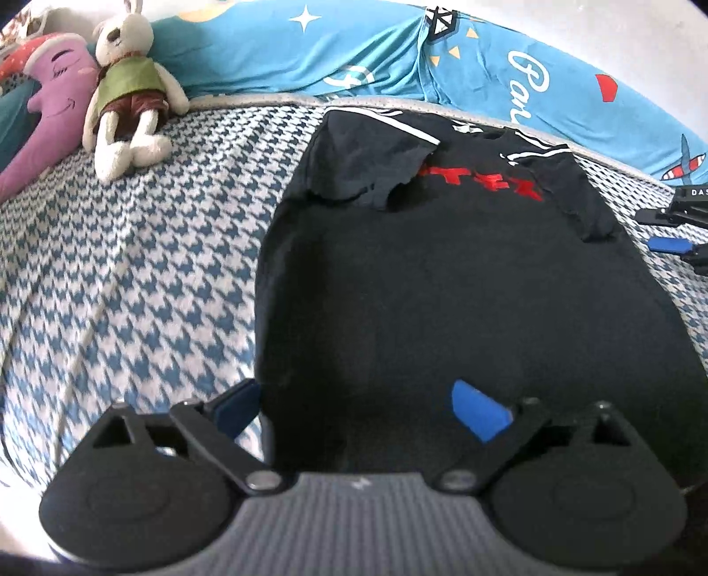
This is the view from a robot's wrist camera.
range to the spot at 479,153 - 341 mm
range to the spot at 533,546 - 38 mm
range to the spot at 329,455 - 155 mm
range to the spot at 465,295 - 223 mm
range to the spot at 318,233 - 239 mm
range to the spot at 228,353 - 190 mm
